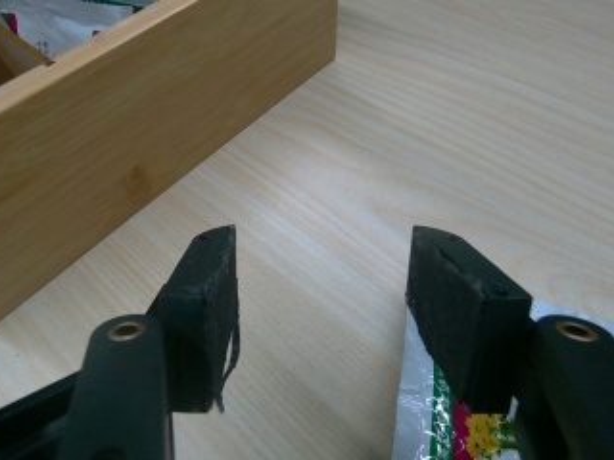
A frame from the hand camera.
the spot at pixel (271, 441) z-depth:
13.8 cm
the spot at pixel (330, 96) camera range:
23.8 cm
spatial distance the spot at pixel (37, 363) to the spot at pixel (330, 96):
19.2 cm
